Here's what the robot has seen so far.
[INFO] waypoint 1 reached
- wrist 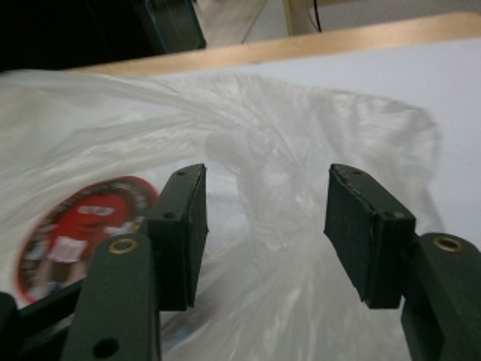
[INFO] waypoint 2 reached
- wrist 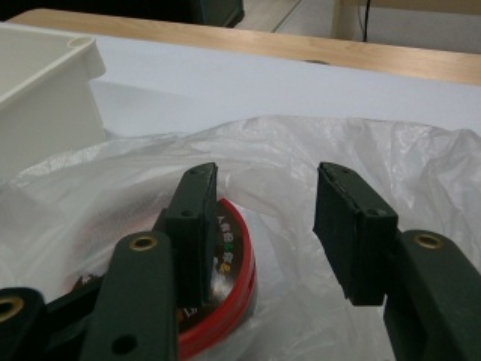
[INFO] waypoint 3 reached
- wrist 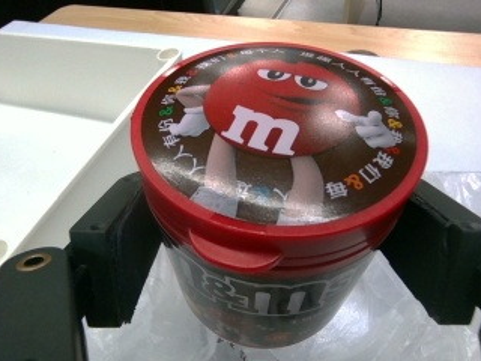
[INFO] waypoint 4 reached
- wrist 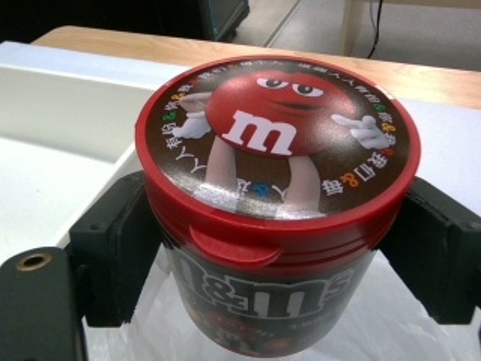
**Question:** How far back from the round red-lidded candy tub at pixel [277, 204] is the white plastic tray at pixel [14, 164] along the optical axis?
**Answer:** around 259 mm

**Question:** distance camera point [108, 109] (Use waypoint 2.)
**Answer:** around 320 mm

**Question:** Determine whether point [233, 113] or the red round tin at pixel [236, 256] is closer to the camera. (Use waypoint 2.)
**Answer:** the red round tin at pixel [236, 256]

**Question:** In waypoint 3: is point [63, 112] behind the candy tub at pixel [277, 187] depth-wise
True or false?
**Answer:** true

